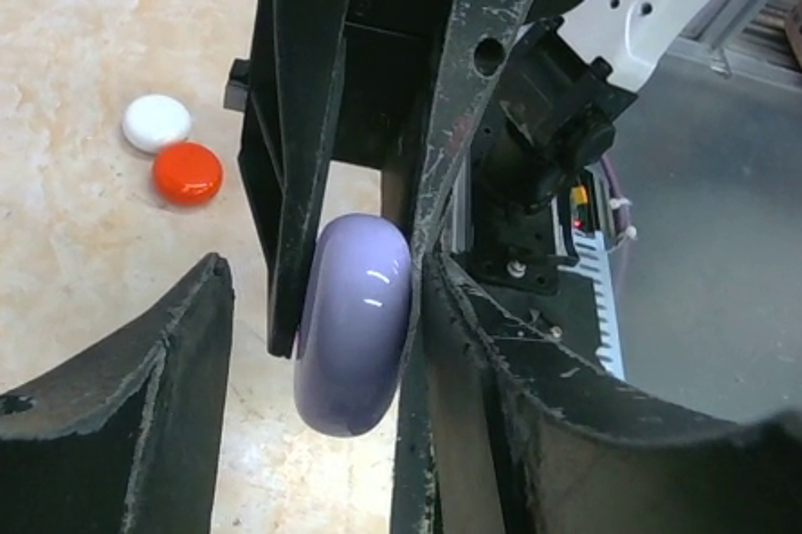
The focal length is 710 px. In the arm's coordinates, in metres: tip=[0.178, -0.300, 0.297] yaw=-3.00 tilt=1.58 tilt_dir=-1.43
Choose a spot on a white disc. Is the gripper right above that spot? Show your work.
White disc: at (157, 121)
Spot straight below the gripper: (329, 272)
Error right in the image ≈ -0.083 m
Error up in the image ≈ 0.282 m
Image right, in the arm's axes = (cos(yaw), sin(yaw)) = (cos(-3.00), sin(-3.00)) = (-0.990, -0.141)
Image up, in the arm's axes = (-sin(yaw), cos(yaw)) = (0.141, -0.990)
Move = error right · image right + error up · image up = -0.083 · (-0.990, -0.141) + 0.282 · (0.141, -0.990) = (0.122, -0.267) m
Target = tip + move = (0.178, -0.300) + (0.122, -0.267) = (0.300, -0.567) m
Distance to move = √(0.122² + (-0.267)²) = 0.294 m
Lined up (within 0.02 m)? 0.294 ≥ 0.02, so no
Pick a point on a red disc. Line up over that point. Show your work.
Red disc: at (190, 172)
Spot straight below the gripper: (329, 272)
Error right in the image ≈ -0.054 m
Error up in the image ≈ 0.239 m
Image right, in the arm's axes = (cos(yaw), sin(yaw)) = (cos(-3.00), sin(-3.00)) = (-0.990, -0.141)
Image up, in the arm's axes = (-sin(yaw), cos(yaw)) = (0.141, -0.990)
Move = error right · image right + error up · image up = -0.054 · (-0.990, -0.141) + 0.239 · (0.141, -0.990) = (0.087, -0.229) m
Target = tip + move = (0.178, -0.300) + (0.087, -0.229) = (0.265, -0.529) m
Distance to move = √(0.087² + (-0.229)²) = 0.245 m
Lined up already (within 0.02 m)? 0.245 ≥ 0.02, so no
